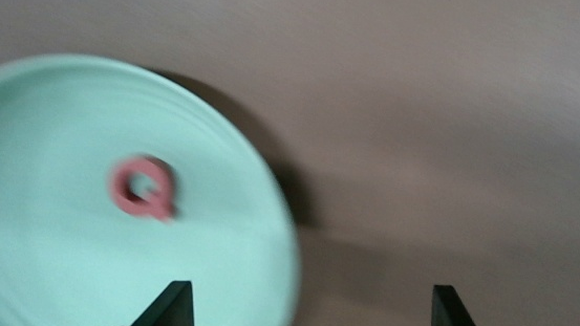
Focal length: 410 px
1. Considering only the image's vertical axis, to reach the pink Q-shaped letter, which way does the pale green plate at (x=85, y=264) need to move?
Up.
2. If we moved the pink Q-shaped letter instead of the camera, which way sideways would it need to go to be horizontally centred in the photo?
Right.
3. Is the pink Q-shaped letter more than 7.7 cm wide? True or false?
False.
